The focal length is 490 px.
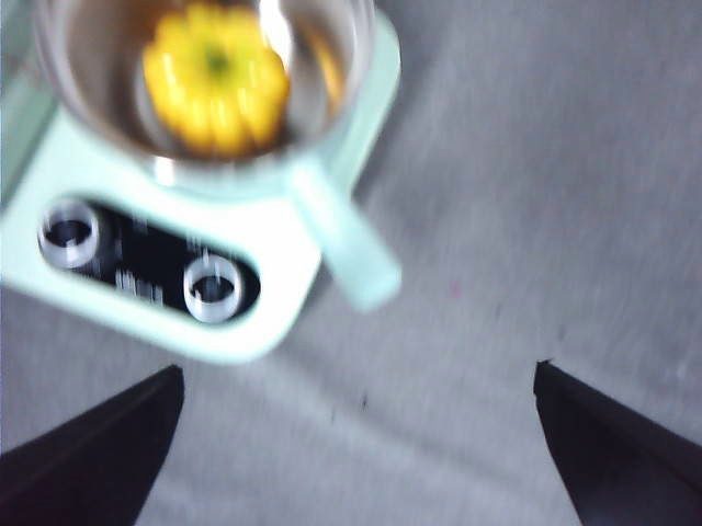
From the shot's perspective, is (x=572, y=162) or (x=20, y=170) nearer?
(x=20, y=170)

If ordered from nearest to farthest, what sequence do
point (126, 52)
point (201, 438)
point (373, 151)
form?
point (126, 52) < point (201, 438) < point (373, 151)

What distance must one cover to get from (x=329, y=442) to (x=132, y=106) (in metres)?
0.252

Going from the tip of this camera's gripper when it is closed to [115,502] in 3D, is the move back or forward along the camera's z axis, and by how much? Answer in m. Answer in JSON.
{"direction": "back", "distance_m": 0.028}

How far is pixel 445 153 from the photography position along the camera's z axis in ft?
1.259

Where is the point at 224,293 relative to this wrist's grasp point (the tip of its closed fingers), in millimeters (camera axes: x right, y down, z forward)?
(-80, -11, 164)

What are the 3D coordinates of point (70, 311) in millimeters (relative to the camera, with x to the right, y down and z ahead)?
(-200, 35, 345)

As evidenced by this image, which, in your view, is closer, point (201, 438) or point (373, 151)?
point (201, 438)

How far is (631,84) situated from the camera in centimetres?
40.4

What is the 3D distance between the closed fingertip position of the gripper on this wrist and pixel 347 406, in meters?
0.249

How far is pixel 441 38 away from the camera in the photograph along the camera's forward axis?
15.35 inches

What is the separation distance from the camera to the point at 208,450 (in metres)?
0.347

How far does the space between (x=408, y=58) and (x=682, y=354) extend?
31.8 cm

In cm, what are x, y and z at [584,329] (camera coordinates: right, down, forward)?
(17.4, 5.3, 38.6)

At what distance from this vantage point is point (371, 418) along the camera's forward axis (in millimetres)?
362

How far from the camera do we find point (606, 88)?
402 mm

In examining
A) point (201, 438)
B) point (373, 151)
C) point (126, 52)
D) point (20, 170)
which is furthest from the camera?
point (373, 151)

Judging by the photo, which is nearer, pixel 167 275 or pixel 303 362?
pixel 167 275

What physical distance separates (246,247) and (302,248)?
0.035 meters

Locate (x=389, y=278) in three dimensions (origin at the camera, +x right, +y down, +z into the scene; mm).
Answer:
(15, 9, 252)

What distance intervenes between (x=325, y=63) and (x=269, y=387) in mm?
222

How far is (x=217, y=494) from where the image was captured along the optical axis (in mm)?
346

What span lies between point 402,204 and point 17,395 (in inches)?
11.81

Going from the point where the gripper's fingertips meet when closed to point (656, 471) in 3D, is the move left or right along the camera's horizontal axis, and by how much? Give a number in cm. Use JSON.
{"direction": "right", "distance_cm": 4.6}

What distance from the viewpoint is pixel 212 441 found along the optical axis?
1.142 ft

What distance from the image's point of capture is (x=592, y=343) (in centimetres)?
38.6

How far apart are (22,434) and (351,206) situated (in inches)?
10.96
